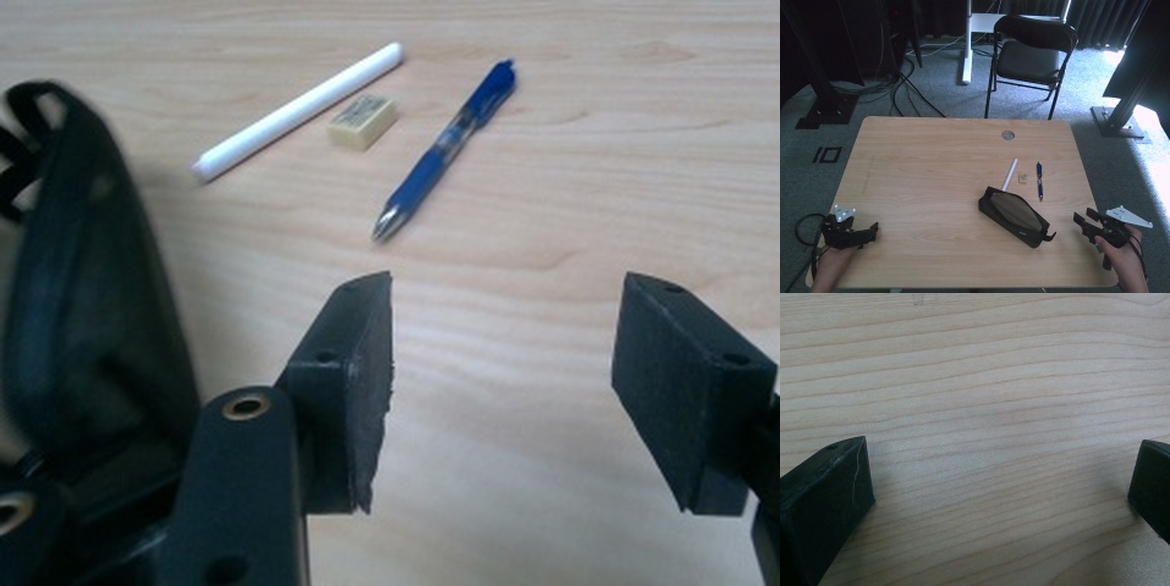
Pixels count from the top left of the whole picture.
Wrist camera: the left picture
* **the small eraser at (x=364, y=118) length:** 3.7 cm
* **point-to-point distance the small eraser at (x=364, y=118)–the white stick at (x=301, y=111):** 4.9 cm
